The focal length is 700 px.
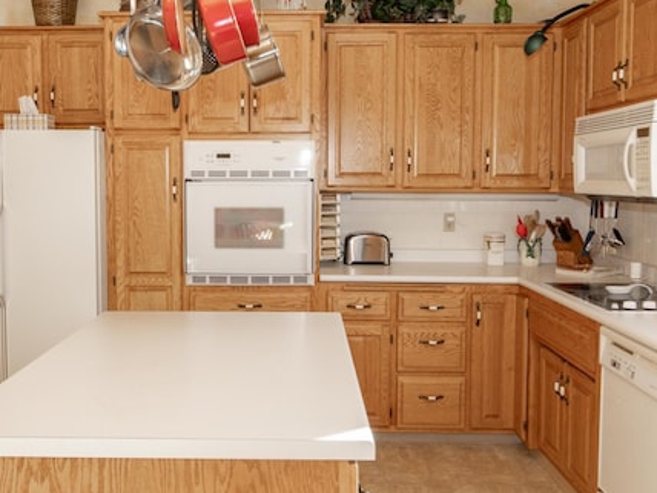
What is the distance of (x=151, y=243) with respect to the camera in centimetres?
352

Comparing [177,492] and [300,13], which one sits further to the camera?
[300,13]

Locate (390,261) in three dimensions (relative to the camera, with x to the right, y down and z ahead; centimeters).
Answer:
(36, 9, 412)

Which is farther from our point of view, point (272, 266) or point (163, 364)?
point (272, 266)

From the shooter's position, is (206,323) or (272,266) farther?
(272,266)

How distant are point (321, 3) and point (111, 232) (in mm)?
1808

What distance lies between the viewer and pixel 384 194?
4.14m

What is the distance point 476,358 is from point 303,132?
1.46m

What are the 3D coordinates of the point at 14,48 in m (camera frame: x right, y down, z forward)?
(-1.72, -1.08, 3.69)

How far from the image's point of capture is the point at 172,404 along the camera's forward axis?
152cm

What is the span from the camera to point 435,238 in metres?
4.21

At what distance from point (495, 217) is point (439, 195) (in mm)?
349

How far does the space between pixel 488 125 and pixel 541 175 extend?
39 cm

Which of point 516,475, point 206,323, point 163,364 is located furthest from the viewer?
point 516,475

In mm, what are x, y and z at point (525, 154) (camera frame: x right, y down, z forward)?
(1050, -494, 3798)

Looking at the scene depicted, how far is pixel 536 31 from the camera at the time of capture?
147 inches

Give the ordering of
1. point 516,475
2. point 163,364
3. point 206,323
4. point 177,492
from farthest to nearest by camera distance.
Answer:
point 516,475, point 206,323, point 163,364, point 177,492

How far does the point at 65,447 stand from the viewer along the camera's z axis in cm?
132

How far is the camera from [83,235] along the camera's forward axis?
132 inches

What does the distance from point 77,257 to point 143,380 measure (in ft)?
6.16

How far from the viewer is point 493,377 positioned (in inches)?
145

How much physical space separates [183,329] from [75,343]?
34cm

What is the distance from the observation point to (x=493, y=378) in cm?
369
